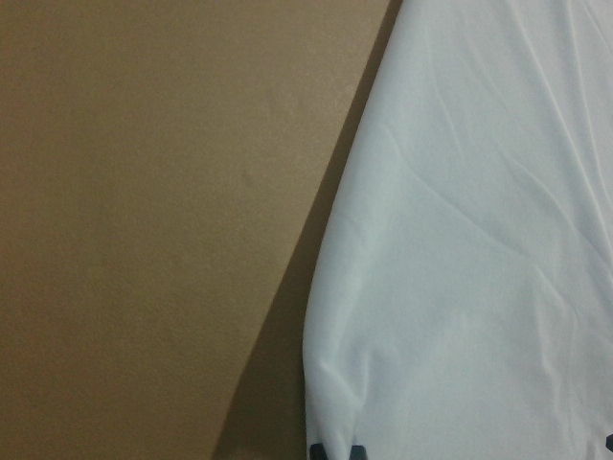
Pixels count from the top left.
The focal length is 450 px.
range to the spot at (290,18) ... 18 cm.
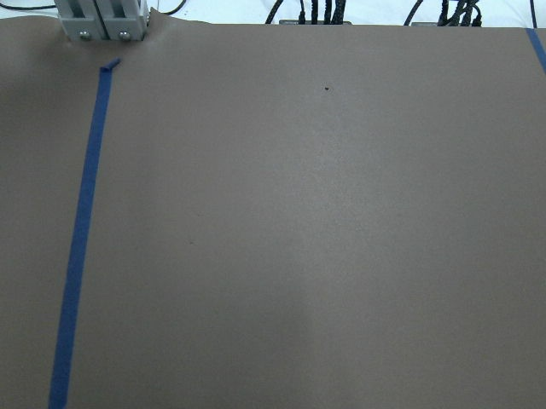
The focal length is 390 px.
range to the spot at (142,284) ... 25 cm.
